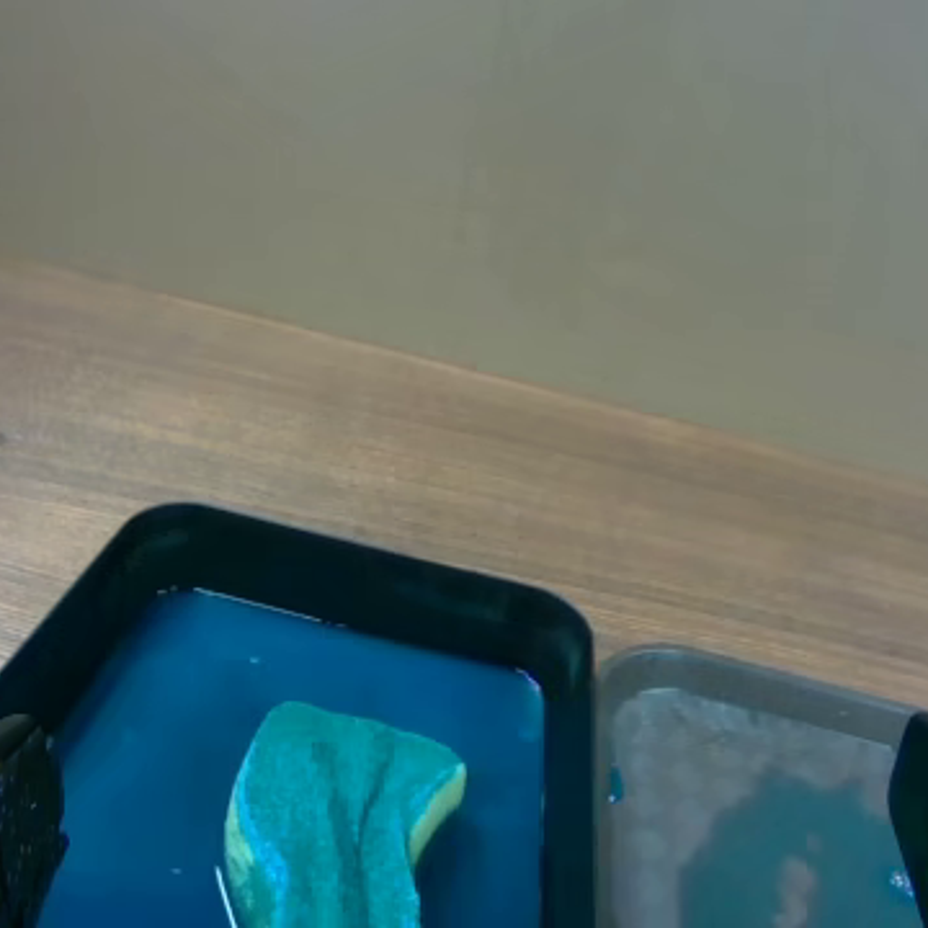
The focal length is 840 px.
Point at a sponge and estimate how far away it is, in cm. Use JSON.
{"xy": [349, 795], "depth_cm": 25.3}
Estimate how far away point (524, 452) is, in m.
0.53
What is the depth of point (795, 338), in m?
0.59
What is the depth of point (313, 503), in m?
0.43
